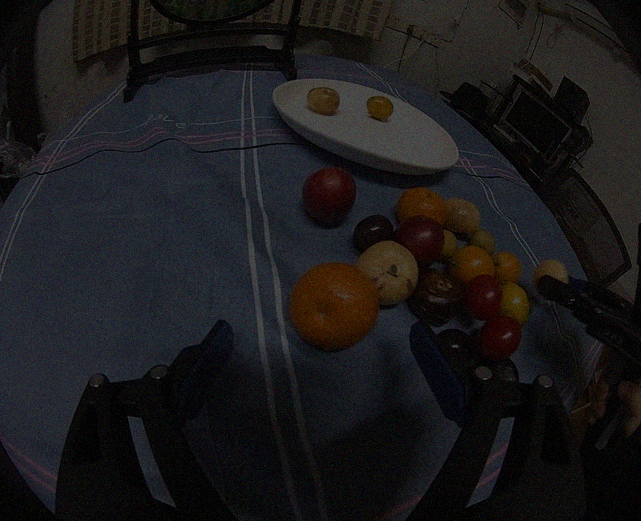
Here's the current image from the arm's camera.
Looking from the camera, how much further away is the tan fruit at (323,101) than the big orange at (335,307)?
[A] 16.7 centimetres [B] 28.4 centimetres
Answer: A
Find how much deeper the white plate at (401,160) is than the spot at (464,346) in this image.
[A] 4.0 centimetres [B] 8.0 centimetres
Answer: B
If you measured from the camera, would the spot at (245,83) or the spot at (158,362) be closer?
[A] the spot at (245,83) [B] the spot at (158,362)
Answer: B
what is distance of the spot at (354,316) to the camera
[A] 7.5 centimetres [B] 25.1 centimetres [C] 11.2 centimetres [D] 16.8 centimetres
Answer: C
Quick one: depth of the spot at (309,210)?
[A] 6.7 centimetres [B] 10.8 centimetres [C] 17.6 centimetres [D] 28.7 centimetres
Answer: C
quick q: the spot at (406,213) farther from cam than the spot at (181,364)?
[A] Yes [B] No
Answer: A
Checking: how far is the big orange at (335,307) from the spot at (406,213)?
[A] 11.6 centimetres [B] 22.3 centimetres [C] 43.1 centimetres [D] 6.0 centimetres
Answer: A
